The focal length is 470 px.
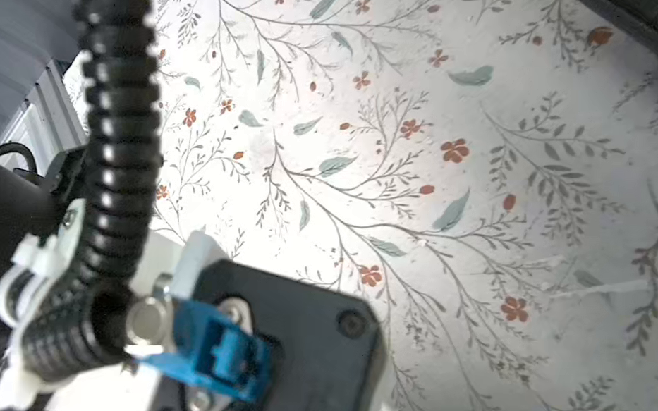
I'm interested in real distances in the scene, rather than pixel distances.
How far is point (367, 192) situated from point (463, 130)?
0.072 m

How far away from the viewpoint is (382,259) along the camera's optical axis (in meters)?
0.363

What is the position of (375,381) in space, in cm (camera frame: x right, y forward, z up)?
(0.6, 7.5, -2.5)

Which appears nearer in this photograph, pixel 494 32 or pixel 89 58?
pixel 89 58

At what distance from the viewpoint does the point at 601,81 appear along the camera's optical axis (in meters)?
0.343

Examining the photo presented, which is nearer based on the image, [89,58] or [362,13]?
[89,58]

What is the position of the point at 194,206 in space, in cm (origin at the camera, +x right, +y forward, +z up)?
(-13.2, 44.9, 0.0)

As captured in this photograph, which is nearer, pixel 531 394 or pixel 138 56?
pixel 138 56

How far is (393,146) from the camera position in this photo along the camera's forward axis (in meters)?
0.384

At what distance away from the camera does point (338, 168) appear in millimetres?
398

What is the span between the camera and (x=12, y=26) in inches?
22.65

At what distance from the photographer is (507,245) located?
0.336 m

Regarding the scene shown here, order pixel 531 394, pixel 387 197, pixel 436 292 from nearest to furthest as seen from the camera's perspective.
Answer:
pixel 531 394 → pixel 436 292 → pixel 387 197

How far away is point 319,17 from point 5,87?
19.22 inches

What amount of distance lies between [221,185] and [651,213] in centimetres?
29.4

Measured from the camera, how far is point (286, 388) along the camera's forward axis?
69mm

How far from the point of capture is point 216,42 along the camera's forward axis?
493 millimetres

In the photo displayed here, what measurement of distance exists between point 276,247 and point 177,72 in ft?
0.762

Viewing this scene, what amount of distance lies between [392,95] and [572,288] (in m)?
0.170

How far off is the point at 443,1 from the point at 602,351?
0.795ft

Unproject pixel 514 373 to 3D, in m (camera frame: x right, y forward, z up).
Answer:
(0.103, 0.314, -0.094)

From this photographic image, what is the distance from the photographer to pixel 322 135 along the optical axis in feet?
1.347

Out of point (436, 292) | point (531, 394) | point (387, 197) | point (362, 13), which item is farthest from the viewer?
point (362, 13)
